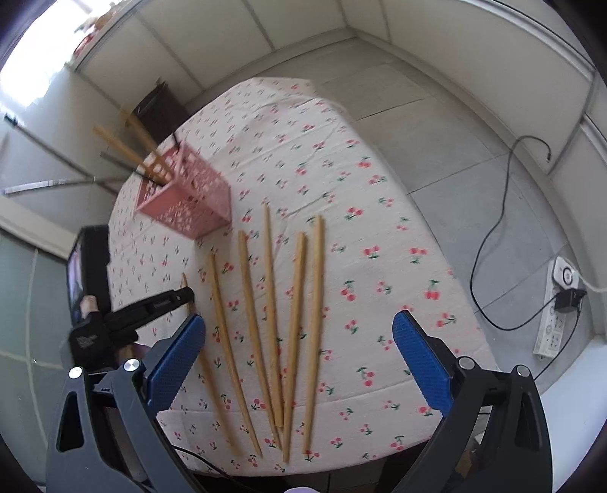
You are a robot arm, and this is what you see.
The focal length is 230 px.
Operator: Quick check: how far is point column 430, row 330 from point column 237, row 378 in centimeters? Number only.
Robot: 19.2
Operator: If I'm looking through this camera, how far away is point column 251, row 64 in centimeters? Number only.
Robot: 86.9
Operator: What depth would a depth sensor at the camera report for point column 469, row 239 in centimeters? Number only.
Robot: 39.9
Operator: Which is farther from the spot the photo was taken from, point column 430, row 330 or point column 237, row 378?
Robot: point column 237, row 378
